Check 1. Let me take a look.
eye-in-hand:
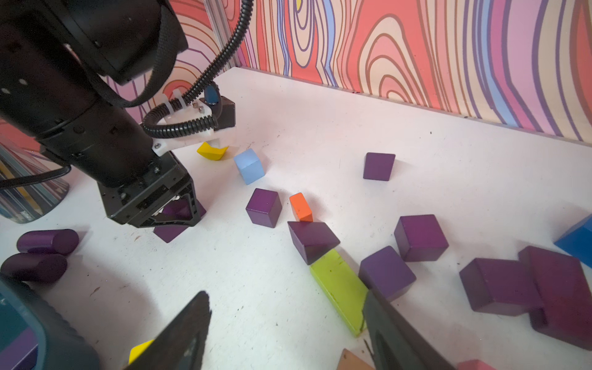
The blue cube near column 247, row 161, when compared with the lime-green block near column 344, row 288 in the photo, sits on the left.
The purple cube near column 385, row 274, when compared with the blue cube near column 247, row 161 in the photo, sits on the right.
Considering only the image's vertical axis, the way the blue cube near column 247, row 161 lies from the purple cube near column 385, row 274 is up.
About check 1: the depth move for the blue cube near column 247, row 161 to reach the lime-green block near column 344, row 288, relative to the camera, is closer
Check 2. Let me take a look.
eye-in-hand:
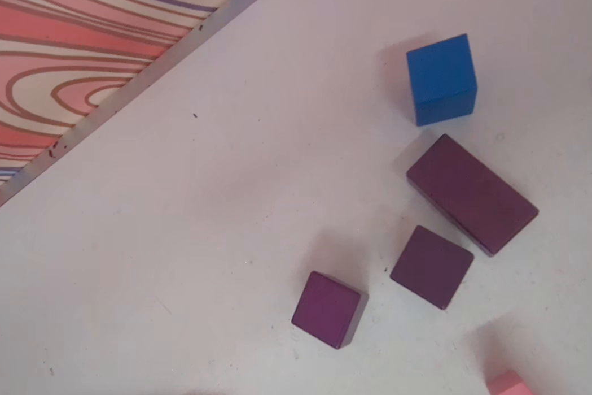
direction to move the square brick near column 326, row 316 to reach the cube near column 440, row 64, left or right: right
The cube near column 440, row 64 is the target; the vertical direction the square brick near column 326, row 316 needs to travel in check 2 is up.
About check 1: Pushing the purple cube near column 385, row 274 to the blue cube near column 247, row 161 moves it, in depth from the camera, farther
